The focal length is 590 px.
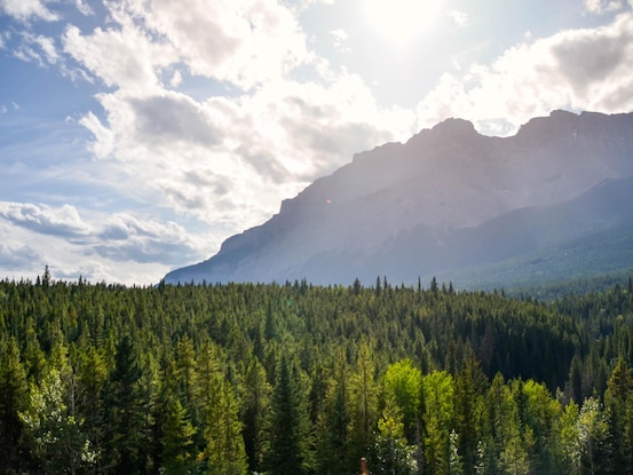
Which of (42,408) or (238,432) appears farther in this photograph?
(238,432)

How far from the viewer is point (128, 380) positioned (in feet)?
198

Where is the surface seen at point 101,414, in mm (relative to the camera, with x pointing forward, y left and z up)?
(61267, 22335, -18439)

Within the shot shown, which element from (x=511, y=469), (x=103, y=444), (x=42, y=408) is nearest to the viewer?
(x=42, y=408)

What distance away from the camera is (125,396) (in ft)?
198

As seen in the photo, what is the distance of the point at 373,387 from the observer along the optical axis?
70.2 m

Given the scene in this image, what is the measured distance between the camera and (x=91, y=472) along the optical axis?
57394 mm

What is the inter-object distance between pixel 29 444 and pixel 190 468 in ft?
56.9

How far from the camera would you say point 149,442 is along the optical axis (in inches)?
2518

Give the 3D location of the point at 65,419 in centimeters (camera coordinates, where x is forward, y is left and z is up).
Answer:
(4875, 2071, -1506)

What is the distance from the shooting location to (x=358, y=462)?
214ft

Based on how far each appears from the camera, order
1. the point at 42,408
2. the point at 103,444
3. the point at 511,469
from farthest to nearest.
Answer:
the point at 511,469, the point at 103,444, the point at 42,408

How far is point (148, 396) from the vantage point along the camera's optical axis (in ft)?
208

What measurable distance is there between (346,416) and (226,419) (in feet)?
50.6

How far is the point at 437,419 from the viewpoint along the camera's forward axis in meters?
79.9

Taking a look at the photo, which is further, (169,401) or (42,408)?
(169,401)

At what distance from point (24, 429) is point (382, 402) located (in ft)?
130

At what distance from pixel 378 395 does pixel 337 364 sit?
255 inches

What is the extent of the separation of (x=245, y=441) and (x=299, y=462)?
53.4 ft

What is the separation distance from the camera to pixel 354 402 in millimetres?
68595

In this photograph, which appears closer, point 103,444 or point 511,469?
point 103,444

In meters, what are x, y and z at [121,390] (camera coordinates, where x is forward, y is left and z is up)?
(60.10, 19.81, -15.64)

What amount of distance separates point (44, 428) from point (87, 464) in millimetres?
7324
